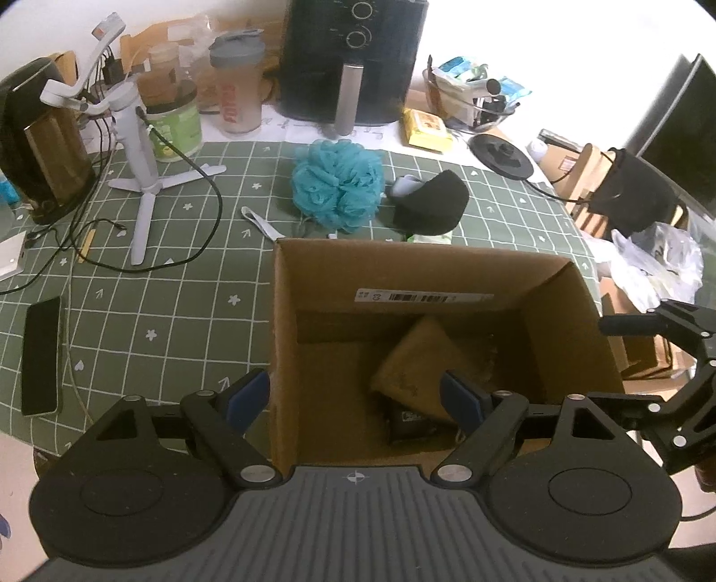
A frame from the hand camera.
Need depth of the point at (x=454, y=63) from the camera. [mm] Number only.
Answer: 521
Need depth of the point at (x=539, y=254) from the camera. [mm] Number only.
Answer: 254
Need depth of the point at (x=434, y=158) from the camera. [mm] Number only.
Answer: 576
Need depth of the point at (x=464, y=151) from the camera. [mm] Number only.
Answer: 614
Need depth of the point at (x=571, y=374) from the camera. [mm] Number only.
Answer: 249
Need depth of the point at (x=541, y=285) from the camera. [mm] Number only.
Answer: 286
